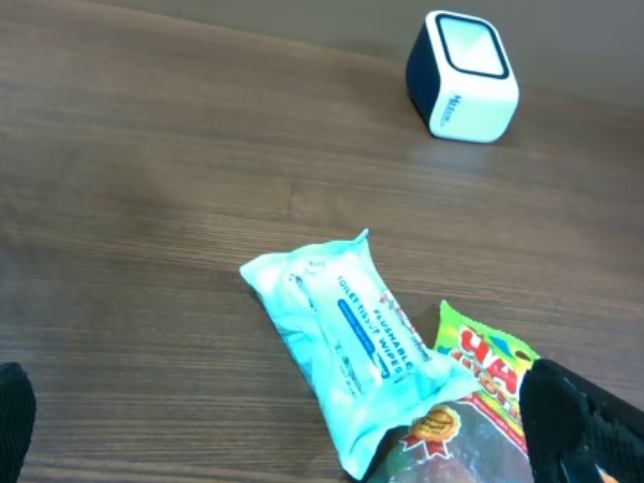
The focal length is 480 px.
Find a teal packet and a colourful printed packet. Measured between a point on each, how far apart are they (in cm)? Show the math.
Teal packet: pixel (377, 375), depth ≈ 22.2 cm
Colourful printed packet: pixel (462, 445), depth ≈ 21.7 cm
Offset in the image plane ≈ 4.9 cm
Depth offset = 22.2 - 21.7 = 0.5 cm
Distance = √(offset in the image plane² + depth offset²) = √(4.9² + 0.5²) = 4.9 cm
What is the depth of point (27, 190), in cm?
31.7
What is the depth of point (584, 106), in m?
0.641
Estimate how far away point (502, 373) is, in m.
0.264
